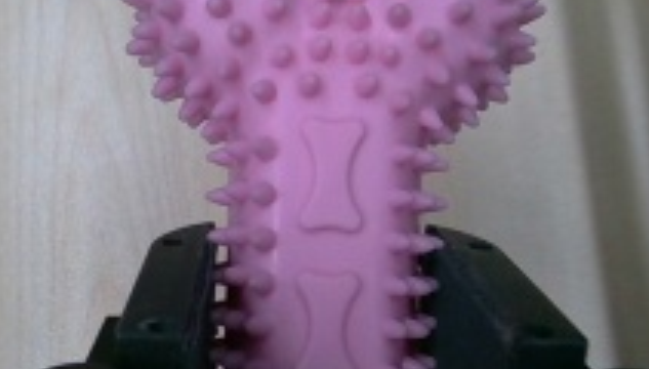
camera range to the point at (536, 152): 17.6 centimetres
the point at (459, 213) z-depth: 17.3 centimetres
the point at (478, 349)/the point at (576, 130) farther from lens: the point at (576, 130)
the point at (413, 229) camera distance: 7.7 centimetres
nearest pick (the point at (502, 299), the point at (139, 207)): the point at (502, 299)
